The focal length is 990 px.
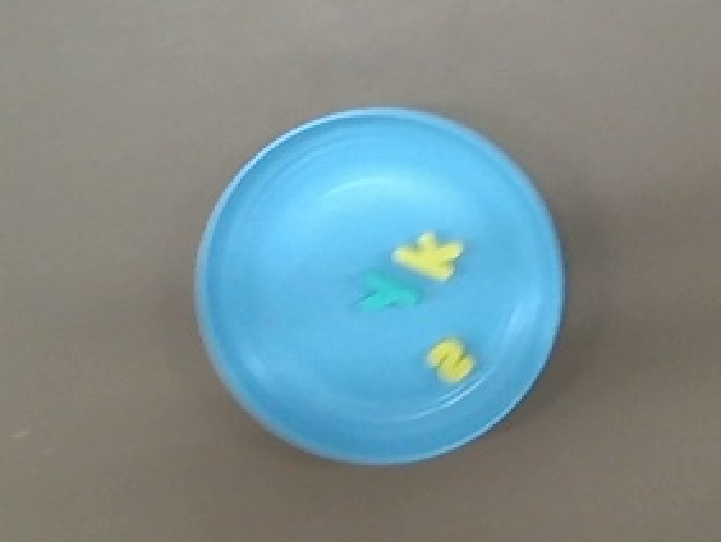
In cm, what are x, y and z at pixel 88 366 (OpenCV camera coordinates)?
(-15.6, 5.5, 58.3)

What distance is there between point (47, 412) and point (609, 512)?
33.5cm

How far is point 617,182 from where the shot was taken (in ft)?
1.792

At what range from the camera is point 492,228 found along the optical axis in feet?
1.785

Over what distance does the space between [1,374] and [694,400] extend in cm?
40.2

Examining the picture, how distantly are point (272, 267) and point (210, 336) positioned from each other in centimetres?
5.0

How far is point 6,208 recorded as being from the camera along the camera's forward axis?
0.567 meters

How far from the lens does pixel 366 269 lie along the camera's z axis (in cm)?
55.5

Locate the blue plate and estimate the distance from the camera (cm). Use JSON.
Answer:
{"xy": [285, 310], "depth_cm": 56.1}

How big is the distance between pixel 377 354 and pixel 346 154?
4.48 inches

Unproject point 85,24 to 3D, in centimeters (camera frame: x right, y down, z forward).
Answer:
(-14.9, -13.5, 54.4)

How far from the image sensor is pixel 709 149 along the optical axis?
540 millimetres

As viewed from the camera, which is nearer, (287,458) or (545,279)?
(545,279)

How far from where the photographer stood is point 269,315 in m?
0.560

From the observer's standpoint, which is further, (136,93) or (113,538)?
(113,538)

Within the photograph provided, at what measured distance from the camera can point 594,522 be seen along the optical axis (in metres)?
0.586

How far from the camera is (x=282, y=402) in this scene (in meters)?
0.562
